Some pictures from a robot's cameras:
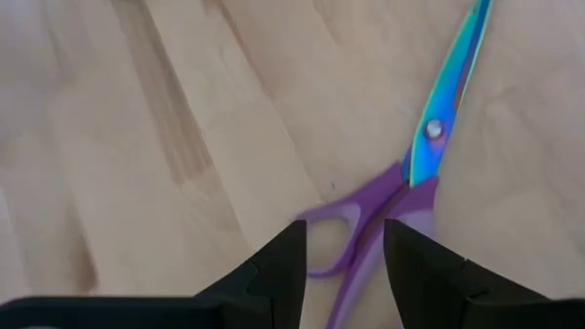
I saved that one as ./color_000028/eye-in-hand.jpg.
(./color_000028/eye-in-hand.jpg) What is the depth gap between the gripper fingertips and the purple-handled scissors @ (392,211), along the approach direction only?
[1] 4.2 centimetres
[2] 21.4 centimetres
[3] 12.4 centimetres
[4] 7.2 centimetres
1
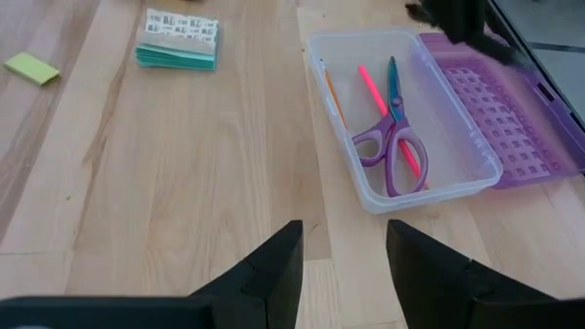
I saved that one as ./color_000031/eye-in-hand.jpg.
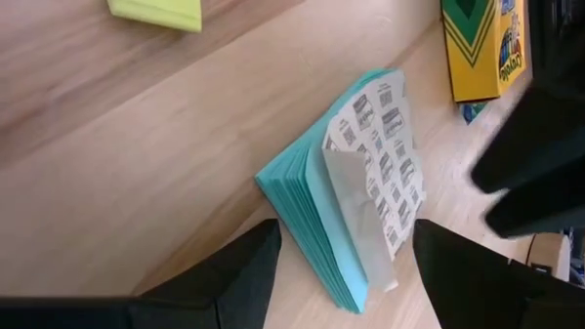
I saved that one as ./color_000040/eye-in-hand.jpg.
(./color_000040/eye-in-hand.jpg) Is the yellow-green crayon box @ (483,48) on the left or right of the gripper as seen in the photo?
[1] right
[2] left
1
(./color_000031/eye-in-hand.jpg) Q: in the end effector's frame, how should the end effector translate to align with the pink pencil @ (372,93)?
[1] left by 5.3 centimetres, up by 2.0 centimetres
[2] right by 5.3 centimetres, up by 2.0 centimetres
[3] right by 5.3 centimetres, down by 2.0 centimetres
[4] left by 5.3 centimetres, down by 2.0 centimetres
2
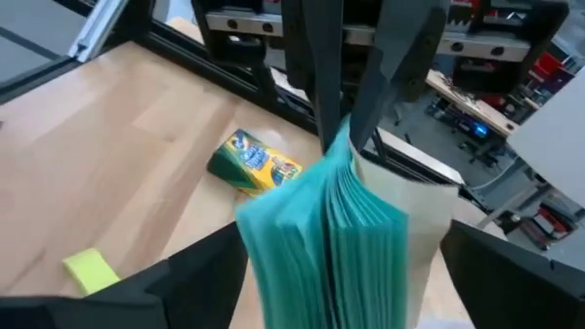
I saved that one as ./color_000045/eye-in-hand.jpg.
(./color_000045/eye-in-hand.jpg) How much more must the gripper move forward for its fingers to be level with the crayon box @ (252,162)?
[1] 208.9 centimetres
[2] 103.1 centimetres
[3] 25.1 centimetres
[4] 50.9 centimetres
3
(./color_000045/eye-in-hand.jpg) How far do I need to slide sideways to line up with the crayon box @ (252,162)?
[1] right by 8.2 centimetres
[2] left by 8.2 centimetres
2
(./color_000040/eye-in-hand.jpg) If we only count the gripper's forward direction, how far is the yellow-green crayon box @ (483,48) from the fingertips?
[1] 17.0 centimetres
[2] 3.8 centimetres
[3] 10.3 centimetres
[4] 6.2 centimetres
3
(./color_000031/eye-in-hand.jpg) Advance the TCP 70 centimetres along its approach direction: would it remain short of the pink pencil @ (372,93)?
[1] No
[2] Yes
1
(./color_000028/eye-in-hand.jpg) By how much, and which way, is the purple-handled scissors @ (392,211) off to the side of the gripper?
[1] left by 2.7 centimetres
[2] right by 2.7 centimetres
2
